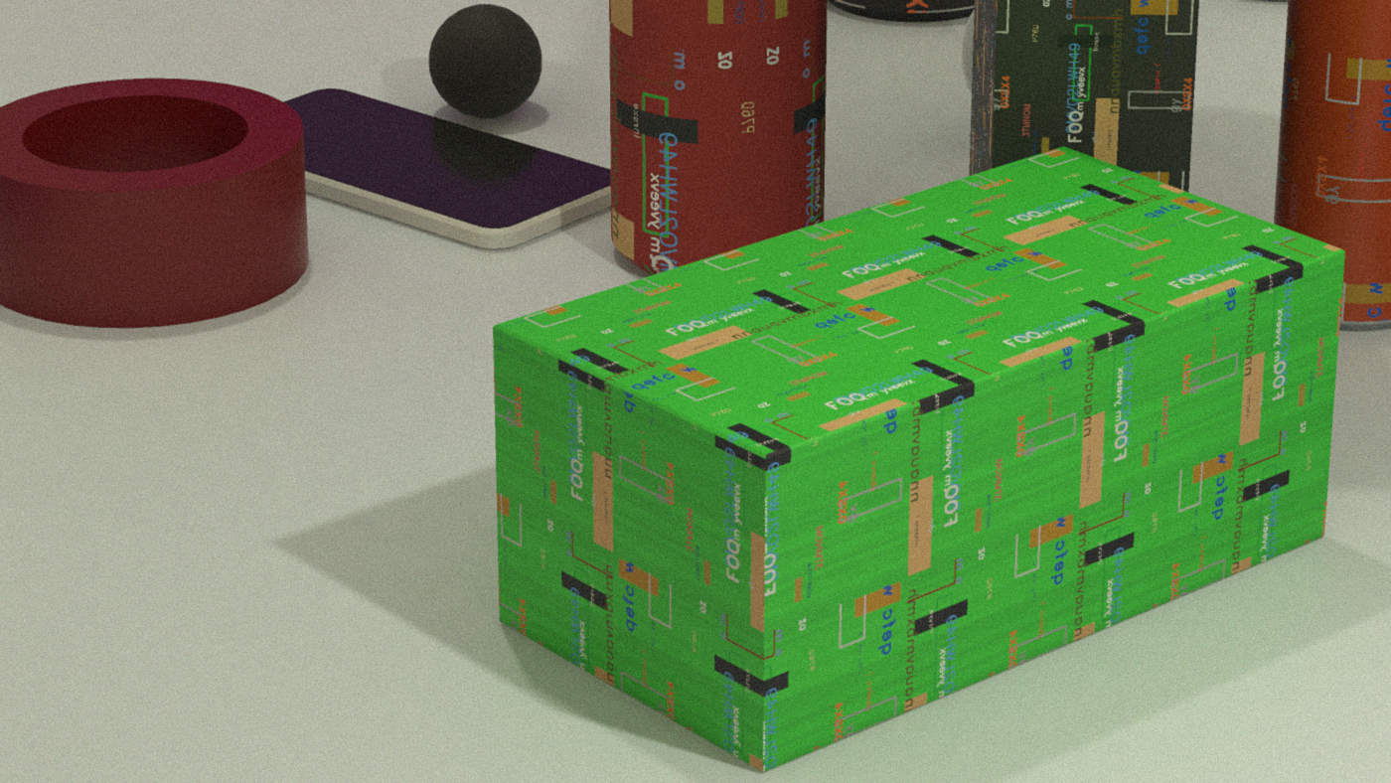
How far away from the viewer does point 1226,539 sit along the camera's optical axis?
3.620 ft

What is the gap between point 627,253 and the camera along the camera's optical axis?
51.97 inches

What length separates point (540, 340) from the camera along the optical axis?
3.401ft

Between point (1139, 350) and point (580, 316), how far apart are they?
15.2cm

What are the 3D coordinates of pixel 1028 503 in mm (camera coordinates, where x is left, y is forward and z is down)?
(-89, 1041, 30)

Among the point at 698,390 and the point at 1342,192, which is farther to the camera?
the point at 1342,192

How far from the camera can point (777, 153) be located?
1.294m

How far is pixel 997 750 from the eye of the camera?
1.017 metres

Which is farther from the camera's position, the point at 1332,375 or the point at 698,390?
the point at 1332,375

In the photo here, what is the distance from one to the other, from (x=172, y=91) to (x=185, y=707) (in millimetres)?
366

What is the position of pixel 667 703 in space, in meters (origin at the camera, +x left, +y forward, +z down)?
(0.008, 1.030, 0.083)

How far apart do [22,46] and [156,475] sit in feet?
1.372

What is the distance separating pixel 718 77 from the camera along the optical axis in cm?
127.7

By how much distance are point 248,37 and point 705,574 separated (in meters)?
0.612

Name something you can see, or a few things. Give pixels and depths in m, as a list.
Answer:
- ball (485, 61): 1.440 m
- box (910, 446): 1.003 m

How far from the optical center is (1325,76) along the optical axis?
1243 mm

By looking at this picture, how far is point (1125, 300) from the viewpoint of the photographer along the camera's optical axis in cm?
106.2

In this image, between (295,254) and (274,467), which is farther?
(295,254)
